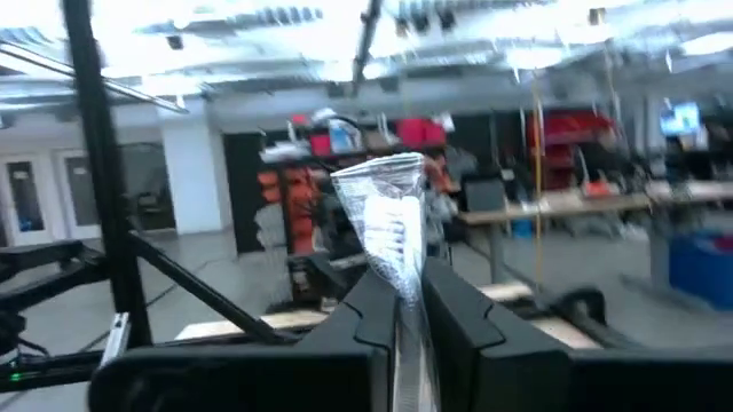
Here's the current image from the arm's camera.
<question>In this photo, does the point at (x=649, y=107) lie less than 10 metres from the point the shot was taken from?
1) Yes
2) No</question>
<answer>1) Yes</answer>
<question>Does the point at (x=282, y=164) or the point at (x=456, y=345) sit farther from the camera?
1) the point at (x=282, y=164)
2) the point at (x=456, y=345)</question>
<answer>1) the point at (x=282, y=164)</answer>
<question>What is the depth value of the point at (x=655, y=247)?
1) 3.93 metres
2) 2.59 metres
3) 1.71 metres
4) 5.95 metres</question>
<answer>2) 2.59 metres</answer>
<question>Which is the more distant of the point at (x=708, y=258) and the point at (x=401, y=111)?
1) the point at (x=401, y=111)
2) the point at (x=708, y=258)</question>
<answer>1) the point at (x=401, y=111)</answer>
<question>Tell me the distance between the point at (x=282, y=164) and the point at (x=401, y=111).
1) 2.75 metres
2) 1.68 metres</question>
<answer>1) 2.75 metres</answer>
